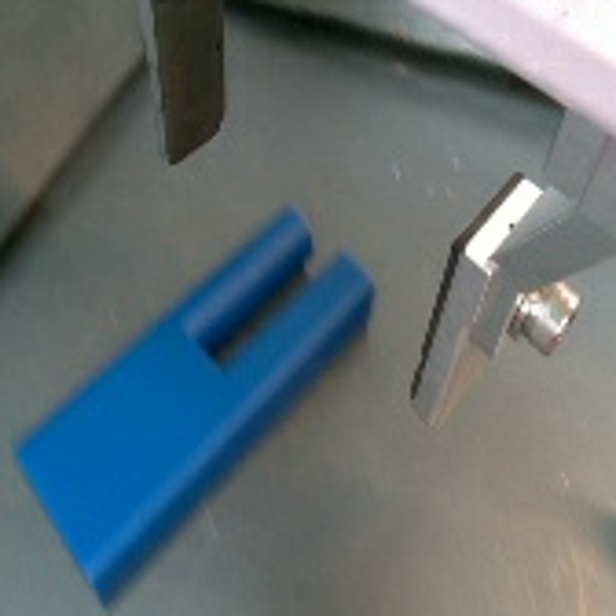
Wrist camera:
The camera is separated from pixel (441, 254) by 202 millimeters.
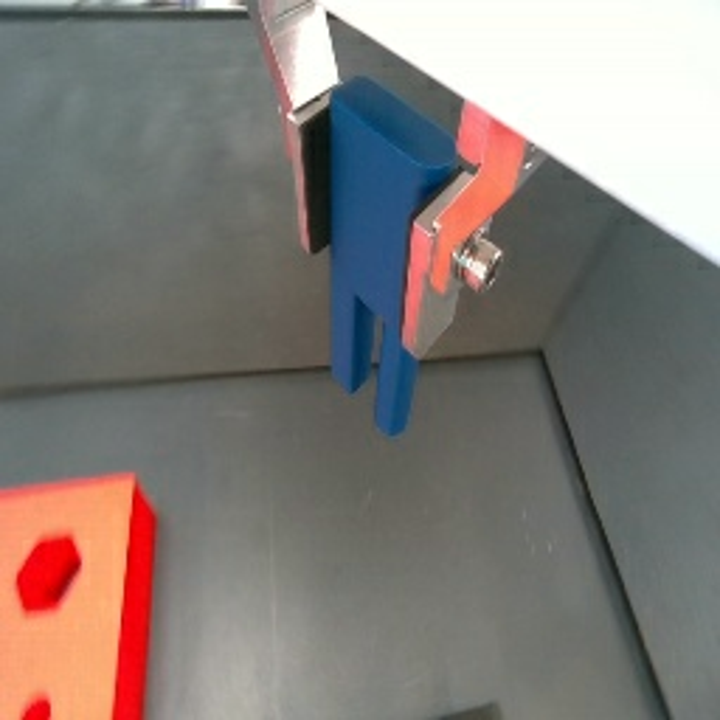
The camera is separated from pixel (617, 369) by 354 millimeters.
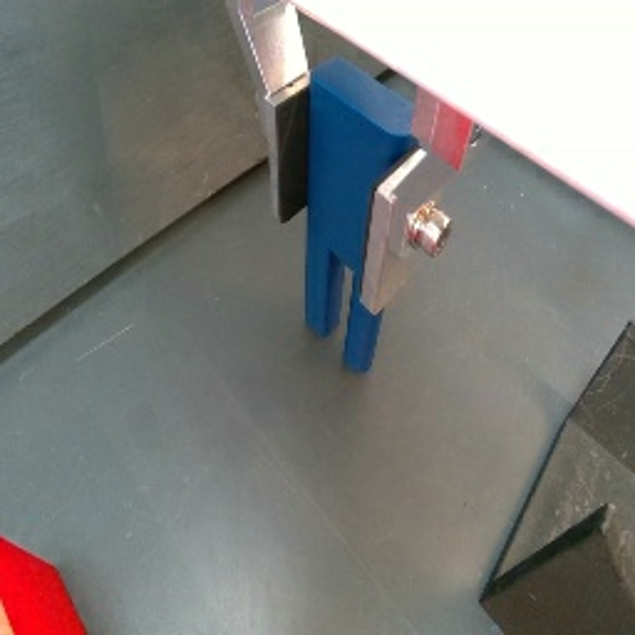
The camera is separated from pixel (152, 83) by 219 millimeters.
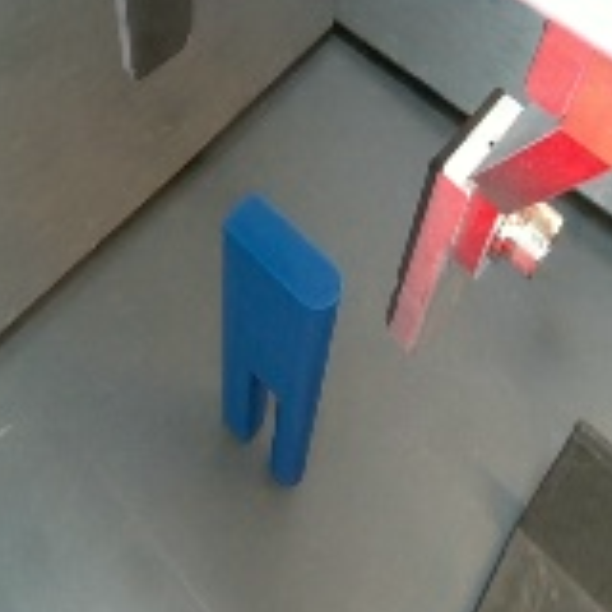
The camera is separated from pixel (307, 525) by 248 millimeters.
